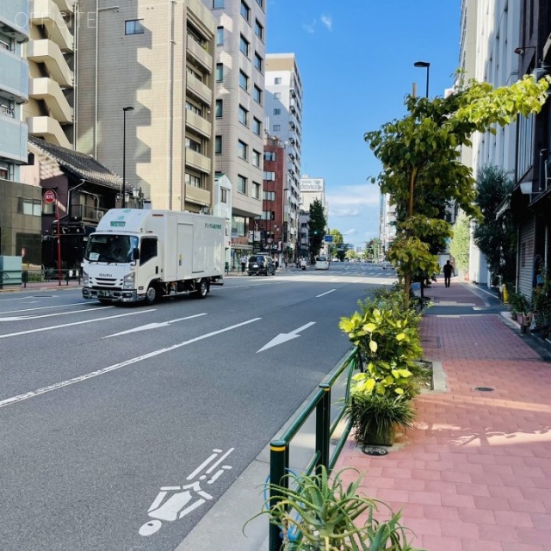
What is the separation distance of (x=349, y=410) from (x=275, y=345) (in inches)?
227

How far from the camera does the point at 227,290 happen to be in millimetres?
26797

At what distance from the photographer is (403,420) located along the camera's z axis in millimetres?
5074

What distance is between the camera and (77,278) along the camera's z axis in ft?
101

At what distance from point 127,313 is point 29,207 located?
752 inches

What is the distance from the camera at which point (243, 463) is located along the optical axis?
472 cm

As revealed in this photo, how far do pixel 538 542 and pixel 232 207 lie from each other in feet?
179

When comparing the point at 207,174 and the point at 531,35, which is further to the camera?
the point at 207,174

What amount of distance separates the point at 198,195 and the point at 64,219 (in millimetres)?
14689

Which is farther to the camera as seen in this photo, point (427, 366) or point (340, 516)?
point (427, 366)

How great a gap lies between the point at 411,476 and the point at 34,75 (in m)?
43.6

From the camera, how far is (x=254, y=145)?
63000mm

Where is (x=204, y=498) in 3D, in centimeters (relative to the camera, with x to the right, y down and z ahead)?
(-54, 170, 399)

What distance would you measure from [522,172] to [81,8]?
4443 cm

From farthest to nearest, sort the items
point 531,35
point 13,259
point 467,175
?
point 13,259 > point 531,35 > point 467,175

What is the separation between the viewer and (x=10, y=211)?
29250mm

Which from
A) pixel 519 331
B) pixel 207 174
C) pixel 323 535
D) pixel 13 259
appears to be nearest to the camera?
pixel 323 535

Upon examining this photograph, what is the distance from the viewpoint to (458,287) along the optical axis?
112 feet

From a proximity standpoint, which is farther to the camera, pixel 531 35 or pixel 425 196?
pixel 531 35

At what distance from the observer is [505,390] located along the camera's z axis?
23.7ft

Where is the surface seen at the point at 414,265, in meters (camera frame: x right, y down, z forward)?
(2.12, -0.15, 7.97)

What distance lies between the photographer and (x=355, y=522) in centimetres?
338

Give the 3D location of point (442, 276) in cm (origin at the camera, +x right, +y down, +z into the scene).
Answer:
(1858, 14, 5838)
